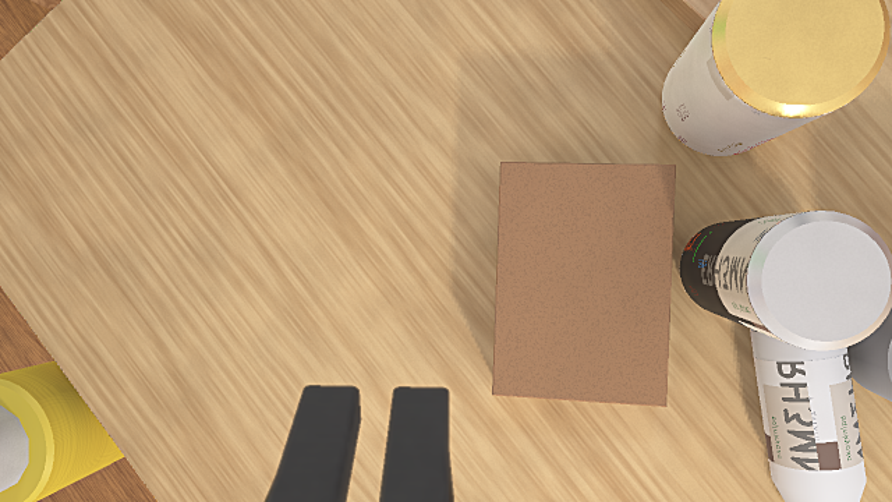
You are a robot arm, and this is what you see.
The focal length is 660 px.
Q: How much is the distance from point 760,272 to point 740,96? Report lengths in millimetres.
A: Around 71 mm
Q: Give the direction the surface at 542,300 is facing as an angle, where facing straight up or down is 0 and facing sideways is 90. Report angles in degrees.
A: Around 0 deg
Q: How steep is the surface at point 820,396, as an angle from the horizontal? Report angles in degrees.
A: Around 1 deg
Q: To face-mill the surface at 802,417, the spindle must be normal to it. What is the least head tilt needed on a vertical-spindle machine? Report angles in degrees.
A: Around 26 deg
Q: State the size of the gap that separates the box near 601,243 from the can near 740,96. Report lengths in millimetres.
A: Around 17 mm
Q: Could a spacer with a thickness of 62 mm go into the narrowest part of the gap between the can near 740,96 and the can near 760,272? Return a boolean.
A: False
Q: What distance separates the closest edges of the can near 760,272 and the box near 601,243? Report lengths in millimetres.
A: Around 9 mm
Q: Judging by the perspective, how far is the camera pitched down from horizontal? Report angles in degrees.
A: Around 82 deg
